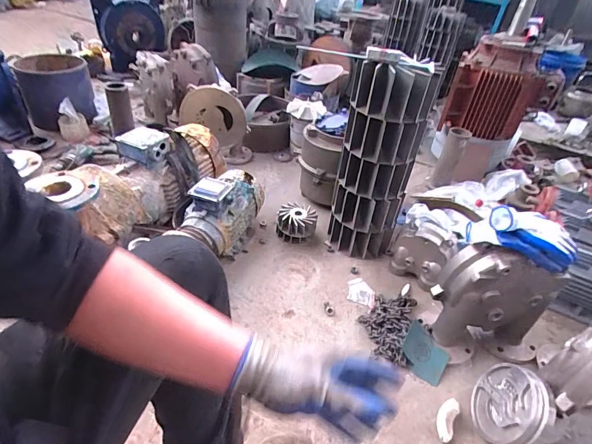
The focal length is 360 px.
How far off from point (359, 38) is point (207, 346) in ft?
7.194

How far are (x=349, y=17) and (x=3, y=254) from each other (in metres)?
2.241

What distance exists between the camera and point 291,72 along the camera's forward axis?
1928 millimetres

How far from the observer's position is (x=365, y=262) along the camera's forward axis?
1.249m

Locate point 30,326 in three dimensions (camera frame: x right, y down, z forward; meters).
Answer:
(-0.312, 0.123, 0.427)

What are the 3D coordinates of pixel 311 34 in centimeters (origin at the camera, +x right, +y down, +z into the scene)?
(9.4, -114.7, 221.9)

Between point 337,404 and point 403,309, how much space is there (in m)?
0.740

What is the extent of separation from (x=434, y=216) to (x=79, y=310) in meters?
1.128

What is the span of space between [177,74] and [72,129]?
0.539m

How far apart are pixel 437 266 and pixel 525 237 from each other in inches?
13.34

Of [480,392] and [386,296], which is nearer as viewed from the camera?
[480,392]

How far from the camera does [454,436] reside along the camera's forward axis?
851 mm

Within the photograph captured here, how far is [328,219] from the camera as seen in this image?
1.339 metres

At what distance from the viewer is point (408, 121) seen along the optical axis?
3.176 feet

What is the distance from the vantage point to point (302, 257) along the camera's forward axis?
124.2 cm

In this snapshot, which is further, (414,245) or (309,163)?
(309,163)

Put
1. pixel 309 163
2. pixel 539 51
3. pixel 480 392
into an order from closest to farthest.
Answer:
pixel 480 392 → pixel 309 163 → pixel 539 51

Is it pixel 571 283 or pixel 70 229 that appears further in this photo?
pixel 571 283

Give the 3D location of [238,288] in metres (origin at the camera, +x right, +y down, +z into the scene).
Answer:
(-0.179, 0.206, 1.134)

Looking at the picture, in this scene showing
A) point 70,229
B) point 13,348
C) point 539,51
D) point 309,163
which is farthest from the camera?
point 539,51

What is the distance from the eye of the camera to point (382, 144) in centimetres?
102.7

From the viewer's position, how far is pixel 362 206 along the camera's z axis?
1159mm

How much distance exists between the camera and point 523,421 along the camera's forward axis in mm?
776
